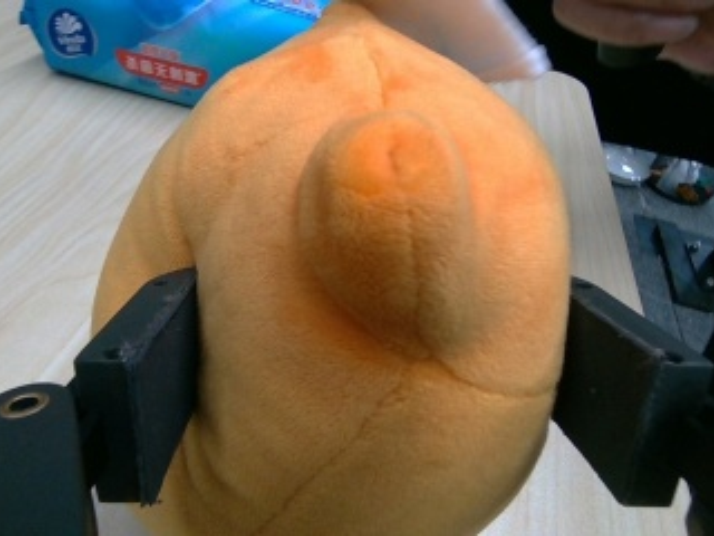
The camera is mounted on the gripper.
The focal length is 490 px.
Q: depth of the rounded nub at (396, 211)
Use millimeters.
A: 61 millimetres
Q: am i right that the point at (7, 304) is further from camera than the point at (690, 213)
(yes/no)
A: no
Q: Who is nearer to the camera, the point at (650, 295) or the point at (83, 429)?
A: the point at (83, 429)
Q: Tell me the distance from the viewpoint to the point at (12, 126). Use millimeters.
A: 261 millimetres
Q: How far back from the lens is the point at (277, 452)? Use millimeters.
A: 71 millimetres
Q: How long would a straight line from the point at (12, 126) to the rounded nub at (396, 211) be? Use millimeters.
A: 294 millimetres
